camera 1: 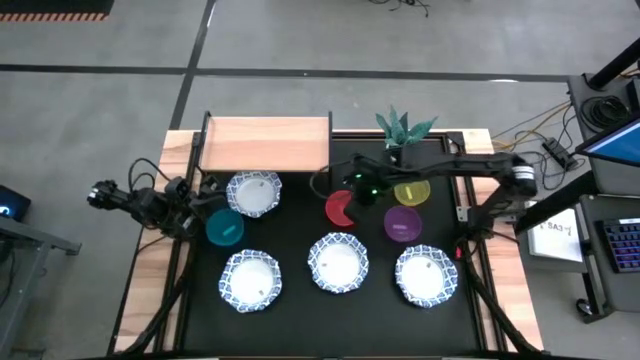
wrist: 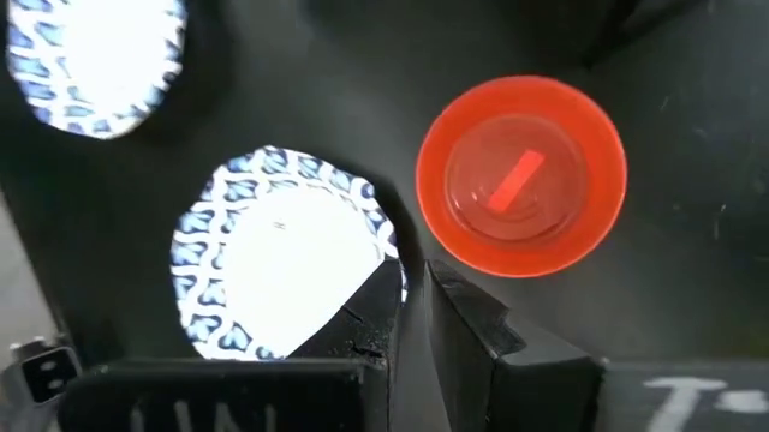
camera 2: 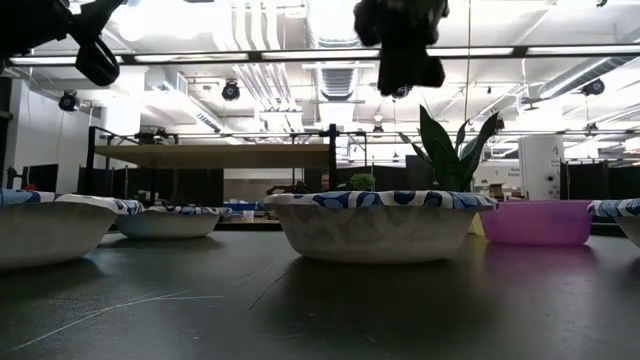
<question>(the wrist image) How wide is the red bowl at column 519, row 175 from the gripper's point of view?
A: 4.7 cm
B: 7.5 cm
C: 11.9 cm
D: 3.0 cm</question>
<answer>C: 11.9 cm</answer>
